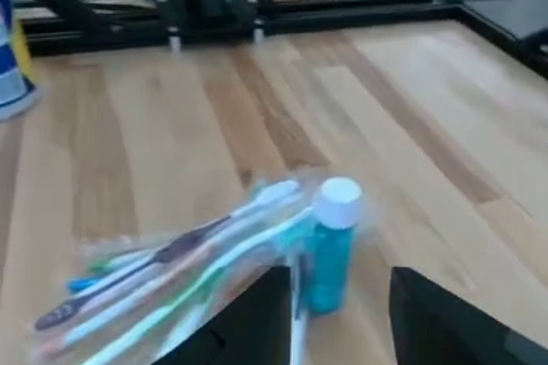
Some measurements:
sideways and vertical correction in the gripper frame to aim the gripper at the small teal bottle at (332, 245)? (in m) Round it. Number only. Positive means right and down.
[0.01, 0.07]
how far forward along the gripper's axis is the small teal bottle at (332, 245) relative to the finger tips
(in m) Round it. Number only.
0.16
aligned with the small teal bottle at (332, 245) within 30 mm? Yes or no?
no
